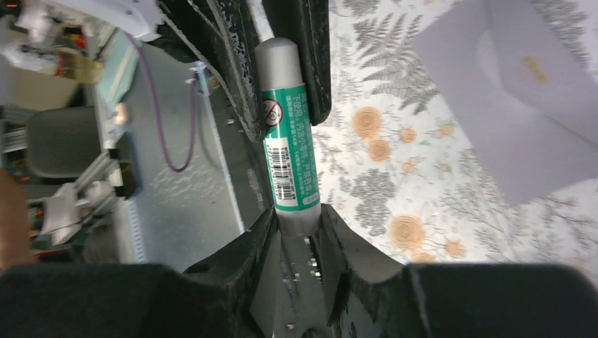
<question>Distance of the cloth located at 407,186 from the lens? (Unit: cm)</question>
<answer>36.4 cm.</answer>
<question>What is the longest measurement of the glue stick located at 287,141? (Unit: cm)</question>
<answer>7.5 cm.</answer>
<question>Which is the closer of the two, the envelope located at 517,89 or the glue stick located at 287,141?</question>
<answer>The glue stick.</answer>
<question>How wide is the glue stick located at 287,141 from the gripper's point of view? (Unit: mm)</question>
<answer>18 mm.</answer>
